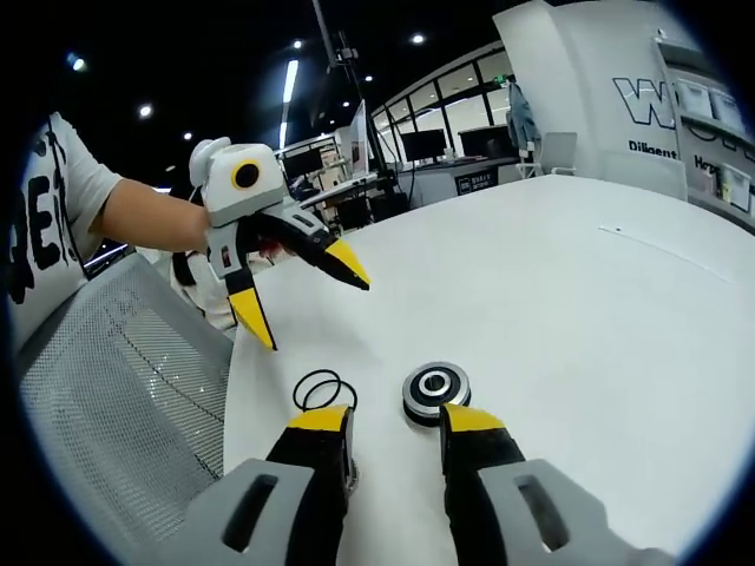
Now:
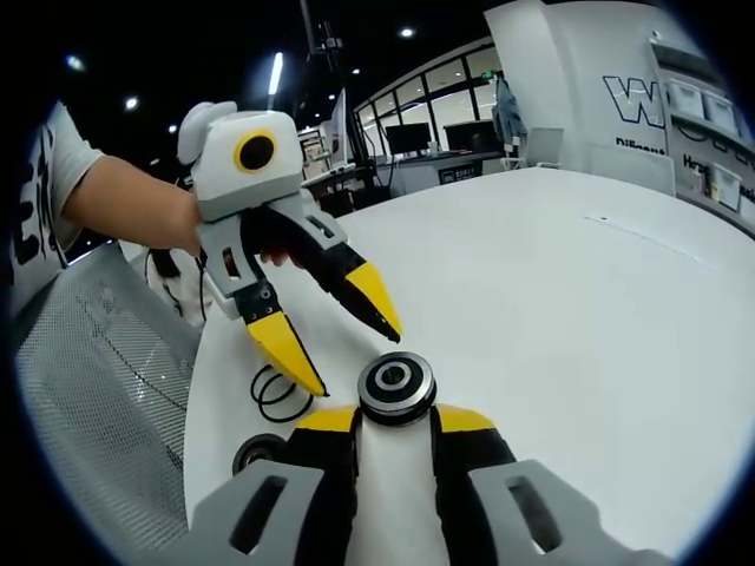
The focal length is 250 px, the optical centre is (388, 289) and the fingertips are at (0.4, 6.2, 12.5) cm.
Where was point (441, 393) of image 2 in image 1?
[473, 398]
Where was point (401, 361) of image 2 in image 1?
[440, 370]
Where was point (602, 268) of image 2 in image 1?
[614, 280]
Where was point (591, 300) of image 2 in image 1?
[603, 312]
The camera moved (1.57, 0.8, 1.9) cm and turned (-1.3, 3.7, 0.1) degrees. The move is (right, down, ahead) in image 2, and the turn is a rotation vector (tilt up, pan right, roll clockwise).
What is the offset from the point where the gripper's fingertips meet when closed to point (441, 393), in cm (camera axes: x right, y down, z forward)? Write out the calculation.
Same point in image 1: (473, 398)
Lens distortion: too large to triangulate
Depth ≈ 13.1 cm
Right of the camera ≈ 3.0 cm
Down from the camera ≈ 5.9 cm
Offset = (right, down, depth) − fingertips = (3.0, 5.9, 13.1) − (0.4, 6.2, 12.5) = (2.6, -0.3, 0.6) cm
Would the fingertips close on that exact spot? maybe
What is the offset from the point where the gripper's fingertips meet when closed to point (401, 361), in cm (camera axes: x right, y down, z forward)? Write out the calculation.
Same point in image 1: (440, 370)
Lens distortion: too large to triangulate
Depth ≈ 13.6 cm
Right of the camera ≈ 0.7 cm
Down from the camera ≈ 4.1 cm
Offset = (right, down, depth) − fingertips = (0.7, 4.1, 13.6) − (0.4, 6.2, 12.5) = (0.3, -2.1, 1.1) cm
Would the fingertips close on that exact spot? no
